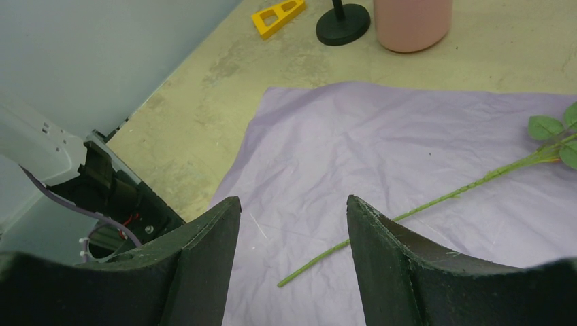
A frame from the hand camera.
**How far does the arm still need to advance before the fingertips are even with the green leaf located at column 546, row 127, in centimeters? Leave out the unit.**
18.4

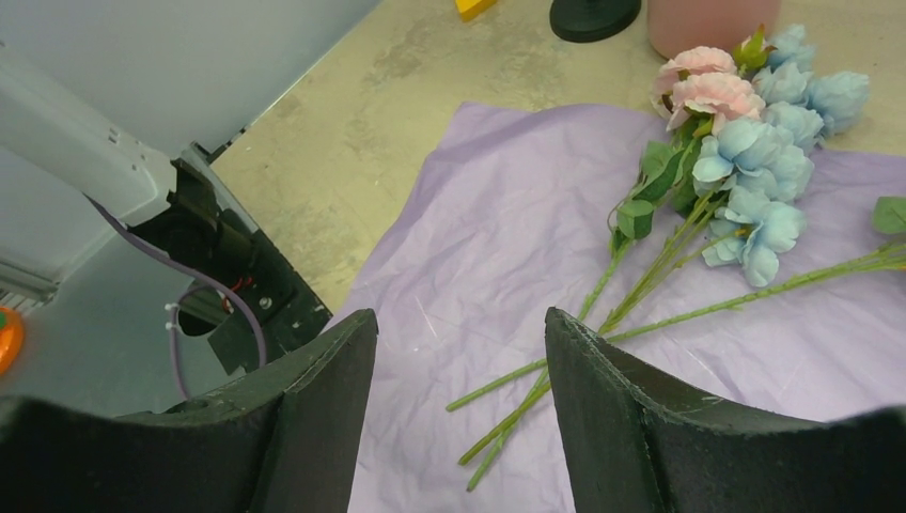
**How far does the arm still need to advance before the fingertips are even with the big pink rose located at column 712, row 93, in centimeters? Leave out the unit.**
27.6

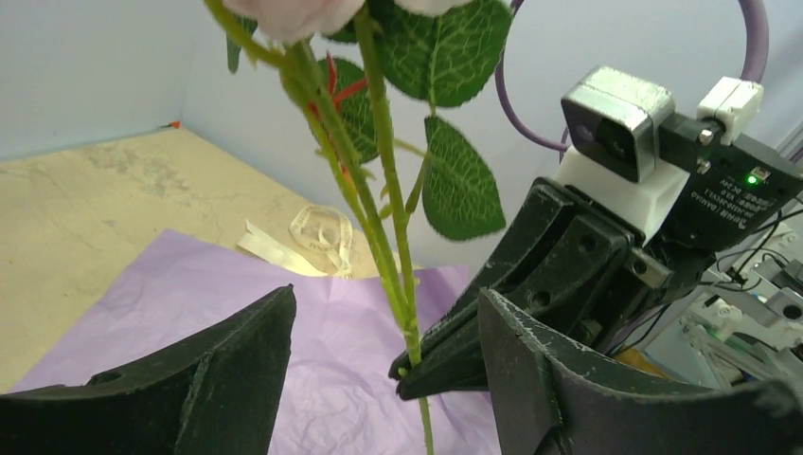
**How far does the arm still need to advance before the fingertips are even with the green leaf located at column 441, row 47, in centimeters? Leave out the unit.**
3.5

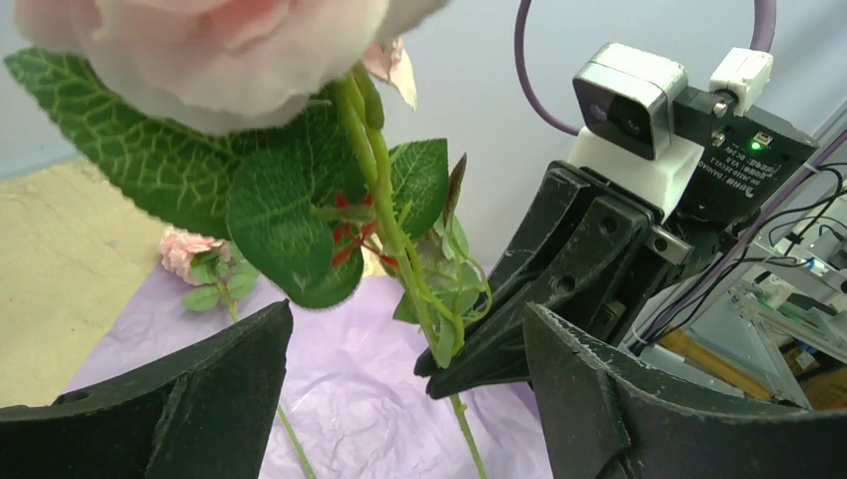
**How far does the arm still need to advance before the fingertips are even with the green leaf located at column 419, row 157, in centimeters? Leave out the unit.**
4.0

